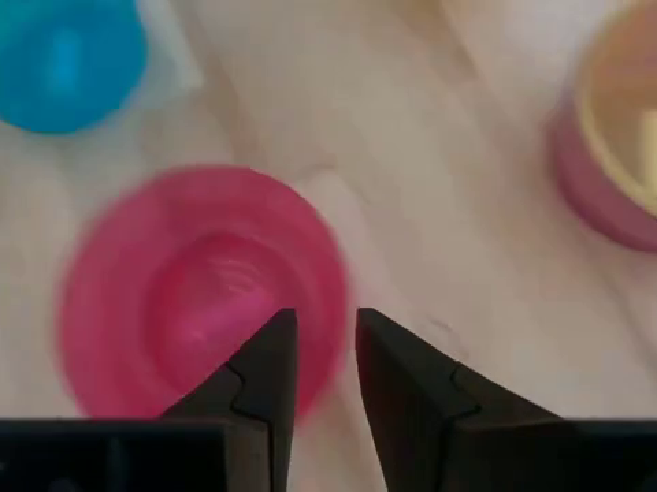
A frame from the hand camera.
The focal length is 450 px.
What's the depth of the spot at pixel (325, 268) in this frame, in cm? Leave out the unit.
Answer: 21.6
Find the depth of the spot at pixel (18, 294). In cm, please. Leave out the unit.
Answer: 21.4
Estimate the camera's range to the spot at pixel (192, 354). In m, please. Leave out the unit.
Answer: 0.207
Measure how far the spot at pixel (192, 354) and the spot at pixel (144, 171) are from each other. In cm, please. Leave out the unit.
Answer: 10.2
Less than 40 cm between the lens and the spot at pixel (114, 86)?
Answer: Yes
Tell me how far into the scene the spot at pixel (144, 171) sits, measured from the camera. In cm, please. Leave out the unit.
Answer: 23.3
